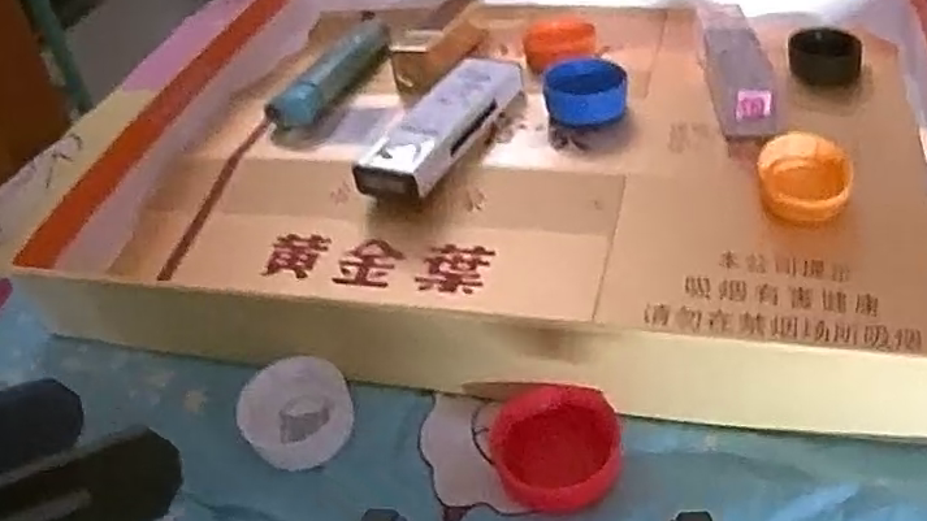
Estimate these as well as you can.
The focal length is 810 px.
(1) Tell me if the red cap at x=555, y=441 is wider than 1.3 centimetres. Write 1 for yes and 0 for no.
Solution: 1
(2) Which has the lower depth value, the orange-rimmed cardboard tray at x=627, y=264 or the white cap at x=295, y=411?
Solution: The white cap
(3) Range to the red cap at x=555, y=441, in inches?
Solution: About 7.4 inches
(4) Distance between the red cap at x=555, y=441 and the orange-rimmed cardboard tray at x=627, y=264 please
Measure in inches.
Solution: About 2.6 inches
